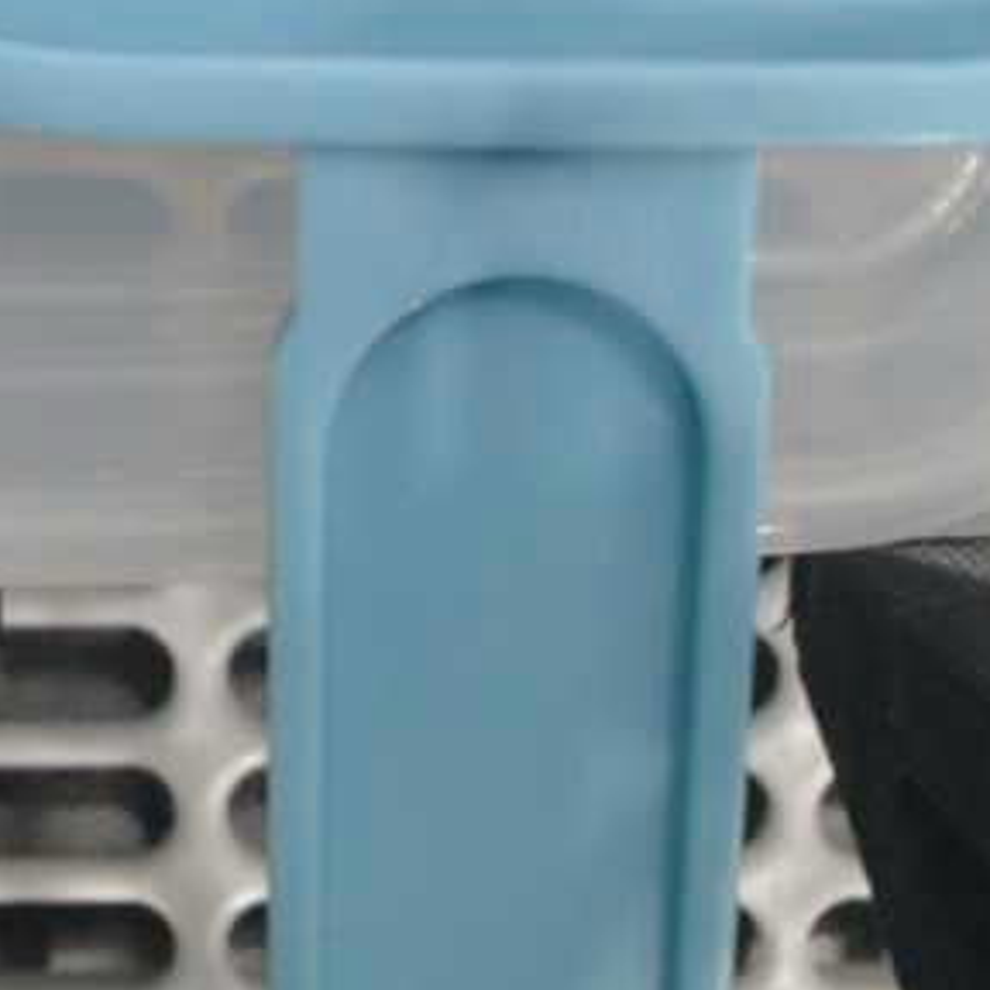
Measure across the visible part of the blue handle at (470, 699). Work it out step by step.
Physical span ≈ 2.4 cm
Edges: (273, 697), (741, 702)
Span in the image = √((741 − 273)² + (702 − 697)²) = 468 px
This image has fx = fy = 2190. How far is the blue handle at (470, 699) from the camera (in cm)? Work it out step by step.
Distance from the camera = focal length × physical span ÷ span in the image = 2190 × 2.4 ÷ 468 = 11.2 cm
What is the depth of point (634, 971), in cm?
11.8
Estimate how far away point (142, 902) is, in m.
0.212
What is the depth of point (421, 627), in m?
0.113
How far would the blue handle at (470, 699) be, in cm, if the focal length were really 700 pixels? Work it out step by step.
Distance from the camera = focal length × physical span ÷ span in the image = 700 × 2.4 ÷ 468 = 3.6 cm
